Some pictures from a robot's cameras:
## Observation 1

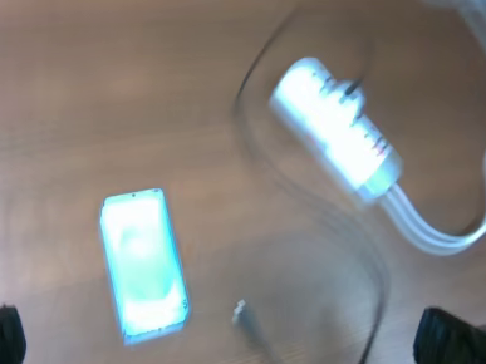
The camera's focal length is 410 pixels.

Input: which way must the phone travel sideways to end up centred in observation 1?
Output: Right.
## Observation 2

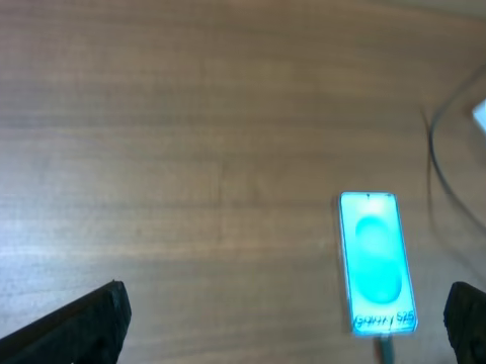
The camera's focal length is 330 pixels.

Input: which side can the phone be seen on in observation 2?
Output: Right.
